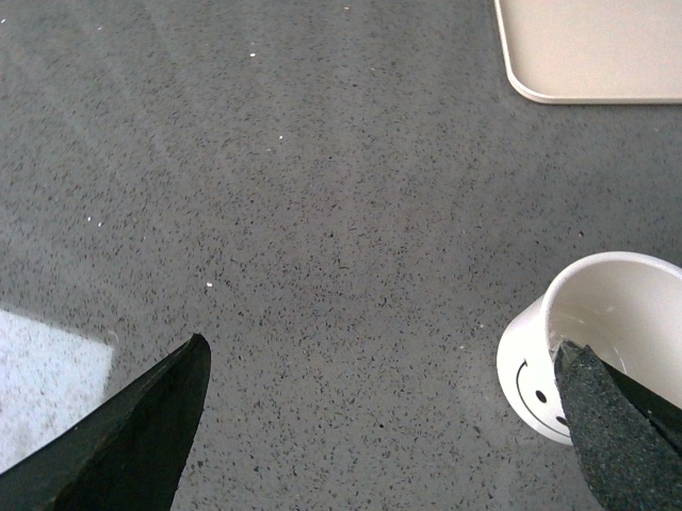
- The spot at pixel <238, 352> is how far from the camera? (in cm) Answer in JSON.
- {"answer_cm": 27.6}
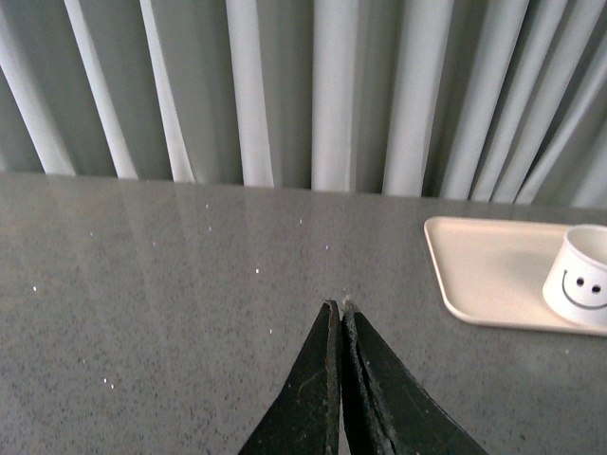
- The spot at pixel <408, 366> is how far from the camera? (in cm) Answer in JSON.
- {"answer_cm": 36.6}
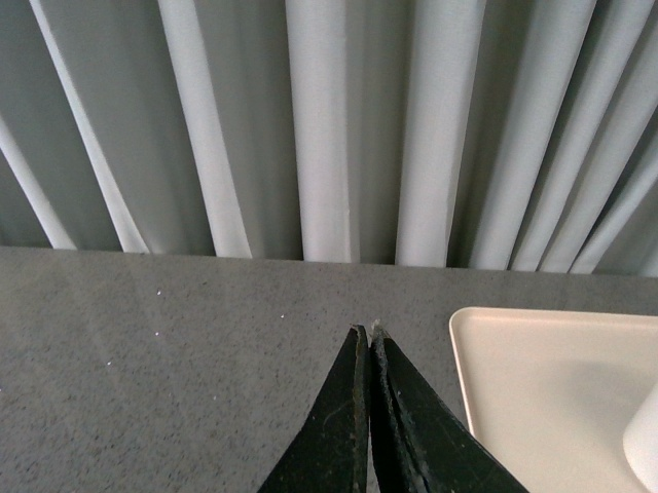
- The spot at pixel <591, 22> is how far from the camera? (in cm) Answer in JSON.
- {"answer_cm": 37.5}
